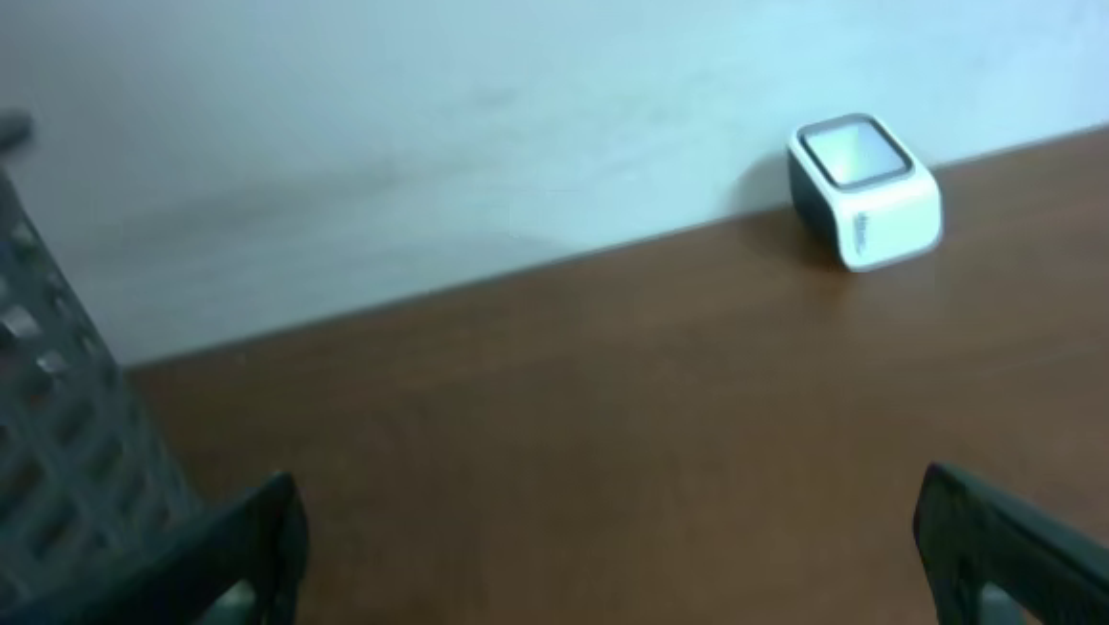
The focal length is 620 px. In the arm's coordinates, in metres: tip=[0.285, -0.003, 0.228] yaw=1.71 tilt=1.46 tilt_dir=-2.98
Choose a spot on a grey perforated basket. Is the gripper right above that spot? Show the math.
Grey perforated basket: pixel (96, 491)
Where the gripper would land: below the image
Gap right in the image ≈ -0.251 m
Gap up in the image ≈ 0.116 m
Image right, in the arm's axes = (cos(yaw), sin(yaw)) = (cos(1.71), sin(1.71)) = (-0.139, 0.990)
Image up, in the arm's axes = (-sin(yaw), cos(yaw)) = (-0.990, -0.139)
Move = gap right × image right + gap up × image up = -0.251 × (-0.139, 0.990) + 0.116 × (-0.990, -0.139) = (-0.080, -0.265) m
Target = tip + move = (0.285, -0.003) + (-0.080, -0.265) = (0.205, -0.268) m
Length of the move = √((-0.080)² + (-0.265)²) = 0.277 m
Lined up (within 0.02 m)? 0.277 ≥ 0.02, so no
